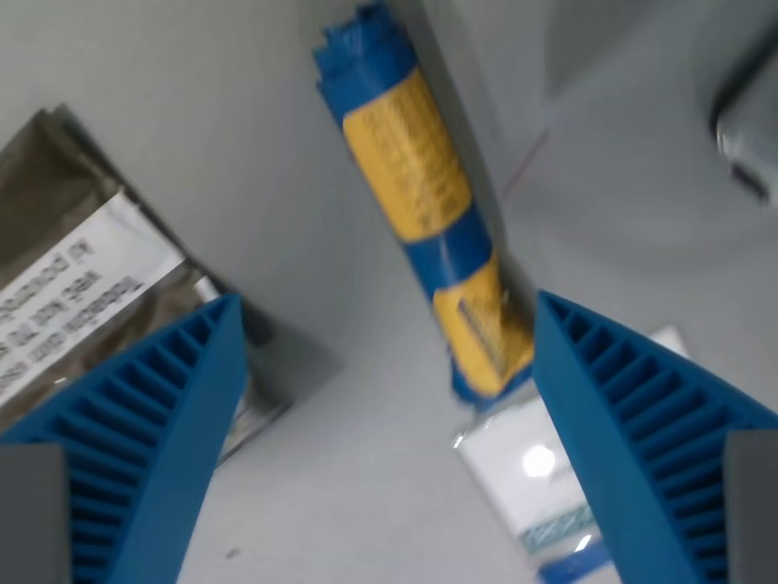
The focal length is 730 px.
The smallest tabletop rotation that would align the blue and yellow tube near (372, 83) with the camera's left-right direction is 66°.
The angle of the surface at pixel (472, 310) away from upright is 86°.
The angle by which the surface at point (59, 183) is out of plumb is 85°.
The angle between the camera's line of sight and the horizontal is 69°.
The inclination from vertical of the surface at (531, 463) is 89°.
